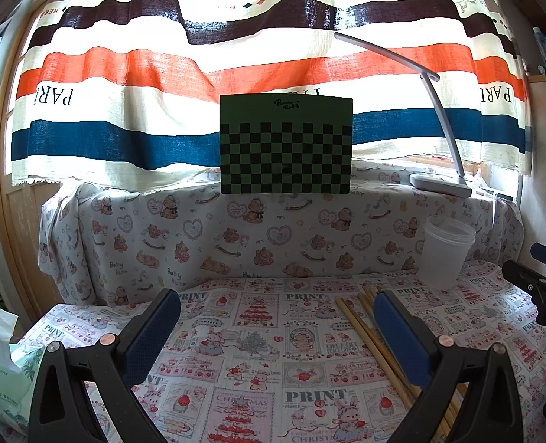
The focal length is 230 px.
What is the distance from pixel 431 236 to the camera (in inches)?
11.48

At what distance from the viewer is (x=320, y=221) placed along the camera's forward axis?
1.093 feet

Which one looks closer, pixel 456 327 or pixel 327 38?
pixel 456 327

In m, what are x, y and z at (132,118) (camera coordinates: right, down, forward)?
(-0.231, -0.170, 0.295)

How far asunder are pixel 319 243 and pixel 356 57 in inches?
15.39

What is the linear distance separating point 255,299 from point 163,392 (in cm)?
18.3

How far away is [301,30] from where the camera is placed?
11.41 inches

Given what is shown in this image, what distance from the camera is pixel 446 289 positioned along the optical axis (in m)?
0.288

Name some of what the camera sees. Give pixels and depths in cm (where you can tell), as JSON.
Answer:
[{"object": "green checkered box", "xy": [286, 144], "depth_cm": 27.7}, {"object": "white-green tissue pack", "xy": [2, 363]}, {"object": "table", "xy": [262, 348], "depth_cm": 21.6}, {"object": "bamboo chopsticks", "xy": [366, 333], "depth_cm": 22.6}, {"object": "striped curtain", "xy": [128, 69], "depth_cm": 26.0}]

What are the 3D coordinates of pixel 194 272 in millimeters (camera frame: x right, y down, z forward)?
(-126, 80, 342)

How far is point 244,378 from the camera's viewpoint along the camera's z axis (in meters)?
0.175

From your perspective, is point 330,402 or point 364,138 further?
point 364,138

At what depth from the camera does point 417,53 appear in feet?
0.999

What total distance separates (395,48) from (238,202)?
1.480 ft

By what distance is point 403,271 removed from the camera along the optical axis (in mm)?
357

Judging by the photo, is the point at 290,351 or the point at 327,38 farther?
the point at 327,38

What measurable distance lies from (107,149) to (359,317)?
43.8cm

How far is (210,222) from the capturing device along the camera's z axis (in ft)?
1.066
